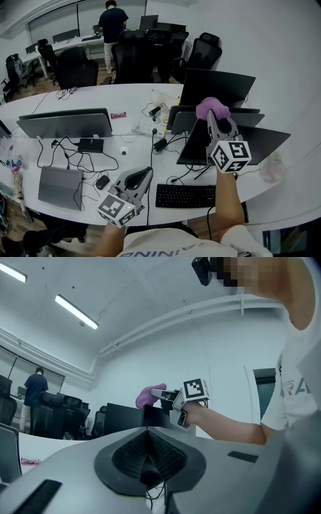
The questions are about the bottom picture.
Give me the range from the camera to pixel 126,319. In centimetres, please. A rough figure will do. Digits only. 204
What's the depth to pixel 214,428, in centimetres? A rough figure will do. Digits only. 23
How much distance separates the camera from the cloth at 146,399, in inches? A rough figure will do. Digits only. 14
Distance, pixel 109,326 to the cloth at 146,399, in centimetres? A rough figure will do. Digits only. 296
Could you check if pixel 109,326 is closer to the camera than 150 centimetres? no
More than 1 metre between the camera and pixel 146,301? yes
